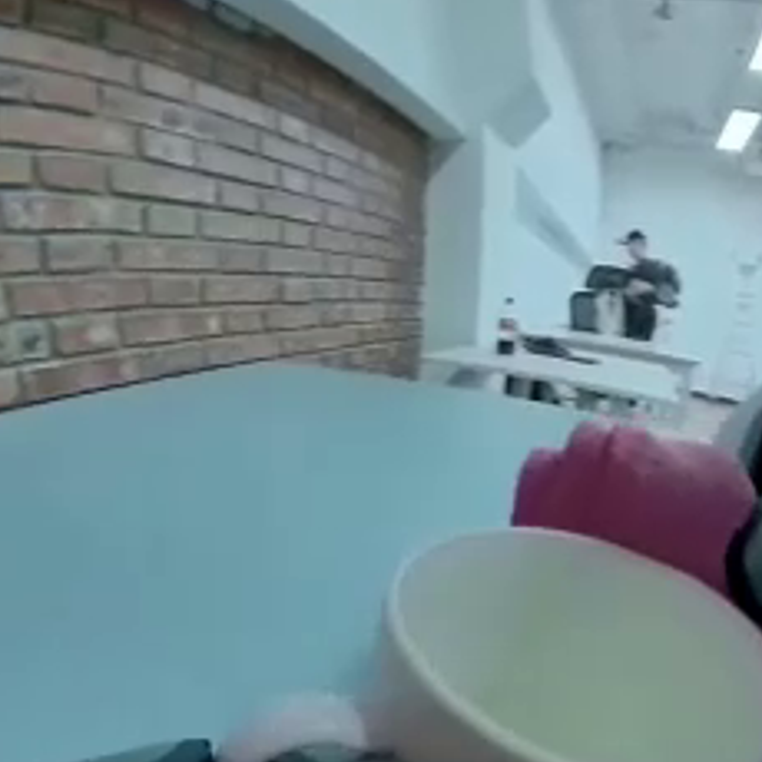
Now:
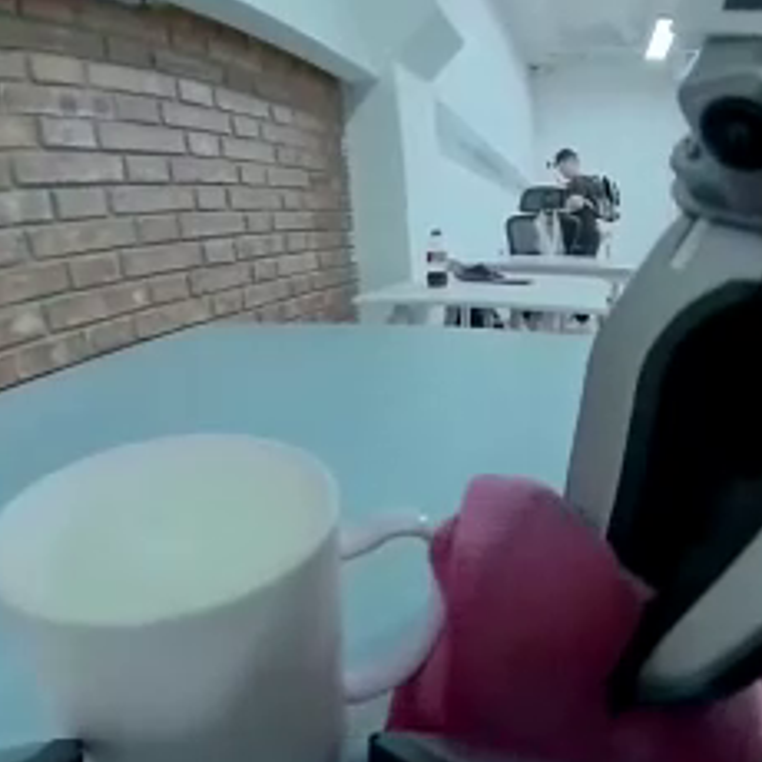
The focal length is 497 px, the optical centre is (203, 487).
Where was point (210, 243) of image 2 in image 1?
[289, 280]
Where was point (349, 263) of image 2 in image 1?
[416, 318]
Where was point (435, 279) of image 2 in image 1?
[503, 347]
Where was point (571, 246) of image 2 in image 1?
[629, 328]
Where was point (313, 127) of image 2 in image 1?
[397, 179]
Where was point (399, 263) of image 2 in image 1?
[466, 325]
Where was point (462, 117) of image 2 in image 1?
[538, 188]
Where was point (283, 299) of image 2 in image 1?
[350, 346]
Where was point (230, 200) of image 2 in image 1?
[313, 240]
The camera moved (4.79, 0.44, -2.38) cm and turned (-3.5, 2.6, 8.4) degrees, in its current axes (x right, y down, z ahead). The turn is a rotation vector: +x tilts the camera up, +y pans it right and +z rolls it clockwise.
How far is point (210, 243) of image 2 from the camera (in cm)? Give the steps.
In image 1: (289, 280)
Lens distortion: too large to triangulate
Estimated depth ≈ 99.0 cm
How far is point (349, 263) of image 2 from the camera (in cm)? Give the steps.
In image 1: (416, 318)
Lens distortion: too large to triangulate
Estimated depth ≈ 147.2 cm
